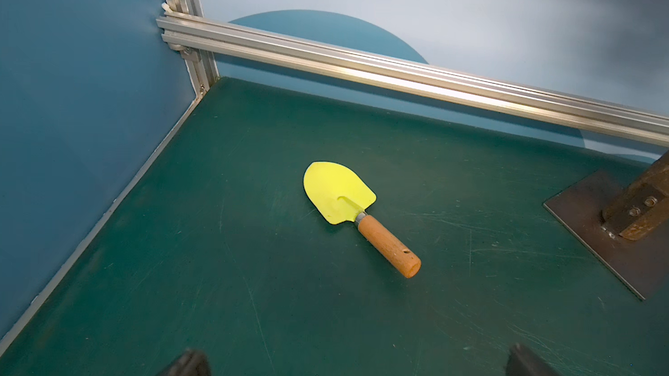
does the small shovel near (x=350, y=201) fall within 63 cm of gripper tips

Yes.

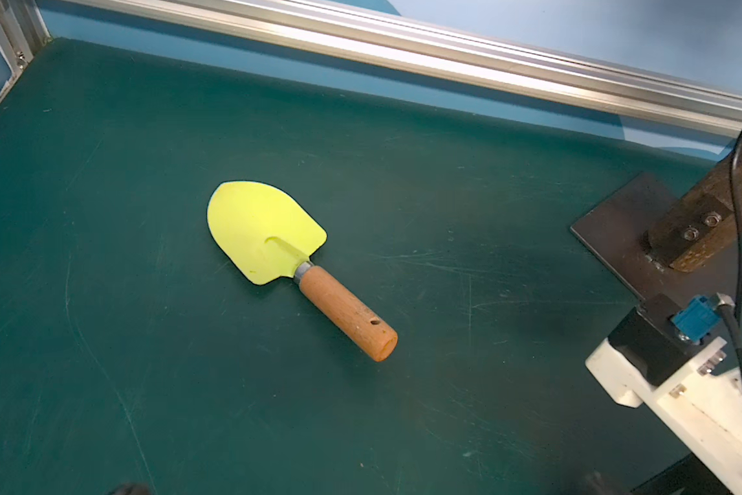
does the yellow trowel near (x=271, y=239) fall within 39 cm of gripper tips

Yes.

